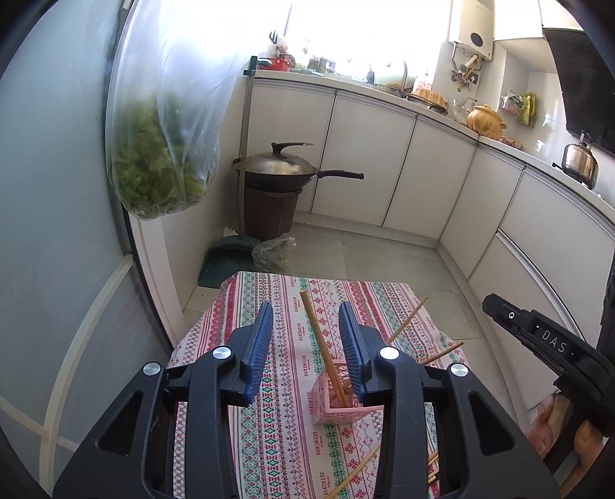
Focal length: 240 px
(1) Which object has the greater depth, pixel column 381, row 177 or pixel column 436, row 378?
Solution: Pixel column 381, row 177.
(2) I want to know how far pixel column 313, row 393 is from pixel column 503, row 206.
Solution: About 106.2 cm.
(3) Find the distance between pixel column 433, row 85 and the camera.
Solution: About 119.5 cm.
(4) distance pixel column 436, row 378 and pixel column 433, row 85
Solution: About 186.0 cm.
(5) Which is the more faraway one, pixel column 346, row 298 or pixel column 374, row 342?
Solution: Pixel column 346, row 298.
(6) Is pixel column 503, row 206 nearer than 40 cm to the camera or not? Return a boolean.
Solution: False
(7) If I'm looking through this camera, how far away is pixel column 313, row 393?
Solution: About 32.2 cm.
